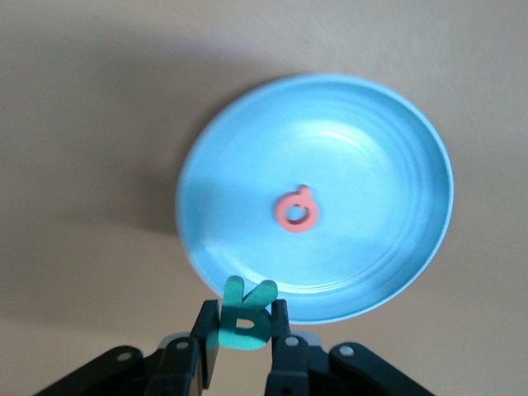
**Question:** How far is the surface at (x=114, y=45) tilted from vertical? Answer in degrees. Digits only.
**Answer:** 90

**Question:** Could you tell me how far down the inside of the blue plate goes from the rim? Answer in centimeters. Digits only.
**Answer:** 1.9

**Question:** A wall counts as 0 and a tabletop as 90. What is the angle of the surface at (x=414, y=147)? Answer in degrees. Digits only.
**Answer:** 58

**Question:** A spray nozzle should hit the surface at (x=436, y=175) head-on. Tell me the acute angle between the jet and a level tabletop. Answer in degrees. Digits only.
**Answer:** 37

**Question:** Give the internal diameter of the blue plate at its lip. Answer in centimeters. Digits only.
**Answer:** 18.7

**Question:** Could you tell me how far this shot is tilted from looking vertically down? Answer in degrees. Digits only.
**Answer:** 23

